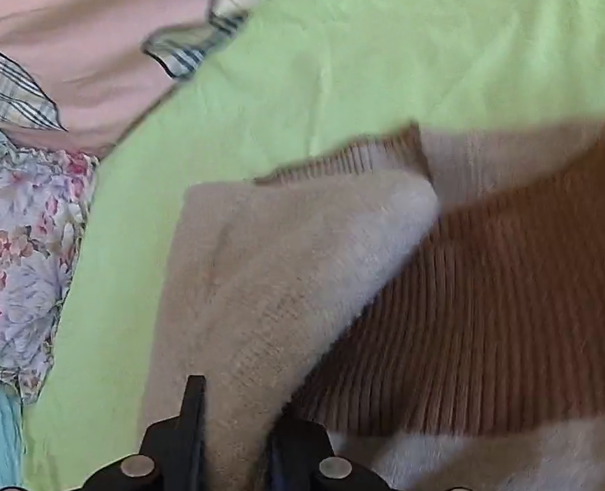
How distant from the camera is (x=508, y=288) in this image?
126 millimetres

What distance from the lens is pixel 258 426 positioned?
0.093 meters

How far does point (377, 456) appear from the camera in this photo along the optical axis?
0.398 ft

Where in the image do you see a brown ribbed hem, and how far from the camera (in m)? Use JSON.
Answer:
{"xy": [542, 320], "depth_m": 0.113}

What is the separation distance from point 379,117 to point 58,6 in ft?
1.129

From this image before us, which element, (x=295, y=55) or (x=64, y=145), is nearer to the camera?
(x=295, y=55)

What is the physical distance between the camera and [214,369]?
0.103m

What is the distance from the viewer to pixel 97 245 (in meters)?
0.509

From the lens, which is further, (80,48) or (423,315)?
(80,48)

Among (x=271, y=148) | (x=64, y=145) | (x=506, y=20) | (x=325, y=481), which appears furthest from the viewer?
(x=64, y=145)

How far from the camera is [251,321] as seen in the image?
0.108 m

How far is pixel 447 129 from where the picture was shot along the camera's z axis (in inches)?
7.16

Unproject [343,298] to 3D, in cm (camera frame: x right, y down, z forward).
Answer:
(1.1, 1.4, 10.9)

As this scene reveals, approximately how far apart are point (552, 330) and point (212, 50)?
15.34 inches

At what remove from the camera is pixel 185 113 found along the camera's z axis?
0.407 metres

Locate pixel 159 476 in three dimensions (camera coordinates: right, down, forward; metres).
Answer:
(-0.027, 0.045, 0.069)

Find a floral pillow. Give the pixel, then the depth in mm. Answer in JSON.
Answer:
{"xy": [13, 274], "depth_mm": 542}

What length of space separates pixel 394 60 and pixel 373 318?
0.154 m

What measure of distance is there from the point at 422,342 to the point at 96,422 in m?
0.369

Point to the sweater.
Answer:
[290, 266]
